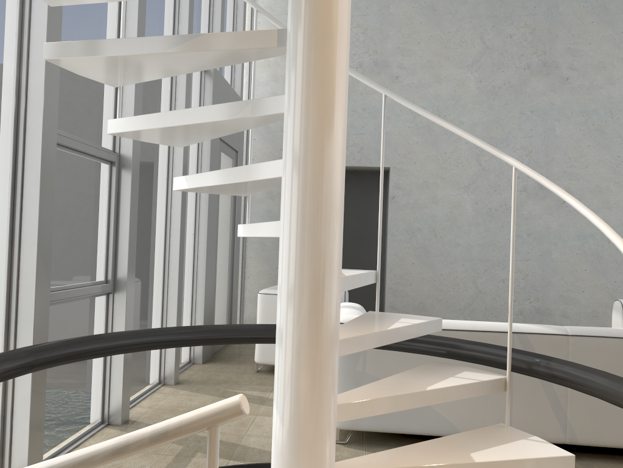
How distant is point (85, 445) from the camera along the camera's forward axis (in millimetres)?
2888

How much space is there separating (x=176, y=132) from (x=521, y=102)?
5569mm

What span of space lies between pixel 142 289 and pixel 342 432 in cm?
166

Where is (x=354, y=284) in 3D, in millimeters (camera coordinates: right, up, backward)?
(178, -208, -2235)

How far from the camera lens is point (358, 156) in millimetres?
6765

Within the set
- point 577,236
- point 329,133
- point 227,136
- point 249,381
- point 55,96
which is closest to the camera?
point 329,133

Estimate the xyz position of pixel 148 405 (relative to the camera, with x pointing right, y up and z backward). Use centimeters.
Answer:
(-109, -114, -361)

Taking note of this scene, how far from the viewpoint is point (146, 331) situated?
2.46m

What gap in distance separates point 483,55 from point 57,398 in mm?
6015

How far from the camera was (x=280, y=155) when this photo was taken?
685 cm

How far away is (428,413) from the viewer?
297cm

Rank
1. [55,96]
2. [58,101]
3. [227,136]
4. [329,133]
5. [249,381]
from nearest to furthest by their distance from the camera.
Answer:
[329,133]
[55,96]
[58,101]
[249,381]
[227,136]

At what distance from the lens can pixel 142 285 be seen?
147 inches

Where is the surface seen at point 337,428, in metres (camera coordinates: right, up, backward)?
(0.14, -1.08, -3.02)

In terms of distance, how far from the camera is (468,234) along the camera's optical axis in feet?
21.7

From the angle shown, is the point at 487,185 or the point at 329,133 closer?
the point at 329,133

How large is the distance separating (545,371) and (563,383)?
0.08m

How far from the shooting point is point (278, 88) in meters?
6.87

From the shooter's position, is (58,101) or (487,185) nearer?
(58,101)

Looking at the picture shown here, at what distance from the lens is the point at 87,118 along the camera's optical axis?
292cm

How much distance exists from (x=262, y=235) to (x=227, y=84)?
3607mm

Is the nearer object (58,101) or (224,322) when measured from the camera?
(58,101)

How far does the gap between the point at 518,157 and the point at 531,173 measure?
15.7 feet
